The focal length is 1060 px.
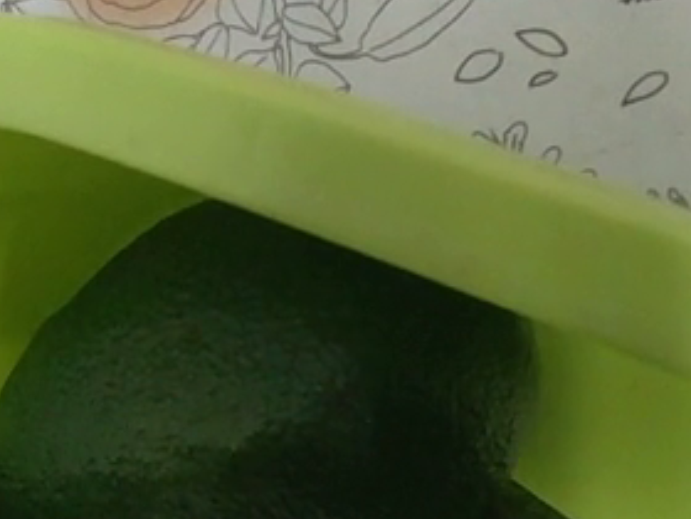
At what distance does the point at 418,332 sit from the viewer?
11.9 cm

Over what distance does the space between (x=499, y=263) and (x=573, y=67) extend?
7.8cm

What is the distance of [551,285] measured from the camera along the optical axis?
69 millimetres

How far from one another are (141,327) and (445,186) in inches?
2.40

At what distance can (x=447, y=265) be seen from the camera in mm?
71

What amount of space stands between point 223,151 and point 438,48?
3.12 inches

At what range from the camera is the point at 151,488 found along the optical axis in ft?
0.381

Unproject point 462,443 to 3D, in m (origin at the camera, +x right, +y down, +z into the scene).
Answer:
(0.013, 0.021, 0.123)

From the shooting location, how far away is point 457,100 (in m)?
0.148

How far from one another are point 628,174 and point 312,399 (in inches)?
2.11

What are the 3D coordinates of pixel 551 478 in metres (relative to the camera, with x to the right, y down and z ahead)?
(0.028, 0.031, 0.150)

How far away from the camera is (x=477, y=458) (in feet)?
0.411

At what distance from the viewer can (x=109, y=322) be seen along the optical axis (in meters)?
0.124

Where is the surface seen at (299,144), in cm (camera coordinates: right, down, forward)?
(-0.3, -0.8, 7.2)

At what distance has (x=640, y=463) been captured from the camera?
14.4 centimetres

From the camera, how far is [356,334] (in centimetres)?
11.7

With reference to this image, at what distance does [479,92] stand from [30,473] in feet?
0.252

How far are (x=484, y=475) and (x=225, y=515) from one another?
32mm
